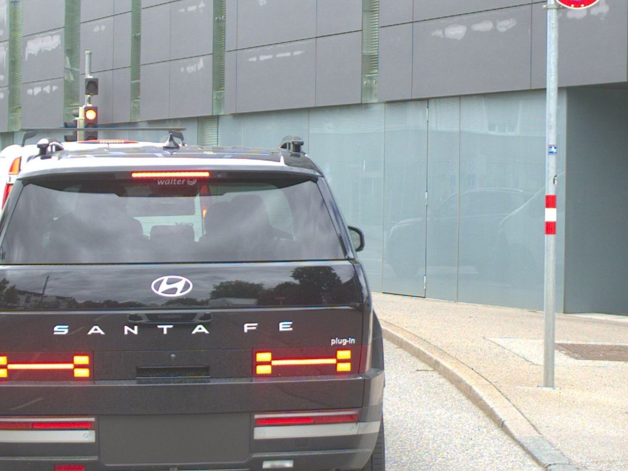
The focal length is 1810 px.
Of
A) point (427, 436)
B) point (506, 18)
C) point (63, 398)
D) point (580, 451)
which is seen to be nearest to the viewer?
point (63, 398)

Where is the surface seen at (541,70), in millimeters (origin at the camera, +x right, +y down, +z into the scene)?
(2826, -2032, 22471)

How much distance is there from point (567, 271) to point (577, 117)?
6.25 feet

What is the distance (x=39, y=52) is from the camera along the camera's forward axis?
41.5 metres

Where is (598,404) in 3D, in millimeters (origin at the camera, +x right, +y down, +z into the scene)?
(1899, 1121, 12110)

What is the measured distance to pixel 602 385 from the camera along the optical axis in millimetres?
13108

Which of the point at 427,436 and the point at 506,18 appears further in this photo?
the point at 506,18

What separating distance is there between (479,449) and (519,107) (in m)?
13.4

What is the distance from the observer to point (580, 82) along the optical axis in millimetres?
21945

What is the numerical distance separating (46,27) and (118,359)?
34.5 meters

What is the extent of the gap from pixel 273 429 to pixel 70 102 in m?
32.7

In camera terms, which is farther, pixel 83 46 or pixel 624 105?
pixel 83 46

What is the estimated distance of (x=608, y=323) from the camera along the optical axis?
20365mm

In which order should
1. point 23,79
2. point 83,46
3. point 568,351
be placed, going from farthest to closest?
point 23,79 → point 83,46 → point 568,351

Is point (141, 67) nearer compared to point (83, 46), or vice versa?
point (141, 67)

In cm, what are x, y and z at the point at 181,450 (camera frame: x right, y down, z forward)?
(-55, 89, 753)

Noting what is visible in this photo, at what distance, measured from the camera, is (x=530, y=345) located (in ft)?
53.5

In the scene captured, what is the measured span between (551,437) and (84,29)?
2924 cm

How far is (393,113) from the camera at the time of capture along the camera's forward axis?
26435 mm

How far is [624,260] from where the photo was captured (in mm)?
22401

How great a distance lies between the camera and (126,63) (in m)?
36.0

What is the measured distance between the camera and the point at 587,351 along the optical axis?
15.8m

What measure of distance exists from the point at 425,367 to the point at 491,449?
4577mm
